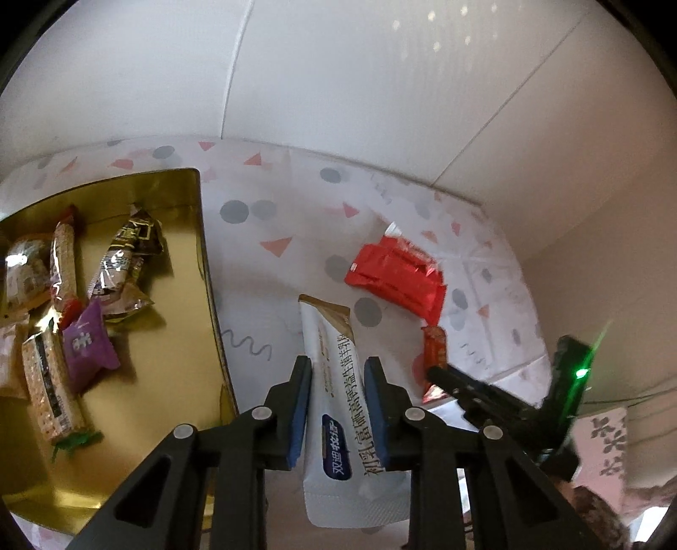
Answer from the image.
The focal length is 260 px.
Out of the spot at <359, 100> and the spot at <287, 407>, which one is the farther away?
The spot at <359, 100>

Is the spot at <159, 244> less than 0.12 m away from where the picture was taken?
No

Determine whether the spot at <383, 477> is located at a distance greater than 0.04 m from the camera.
Yes

Please verify whether the lens is less than 0.5 m from the spot at <525, 373>.
Yes

Does the spot at <540, 360> sit beyond the 0.26 m mark from the camera?
Yes

Depth estimate for the spot at <331, 118>, please. Answer in meters.
0.296 m

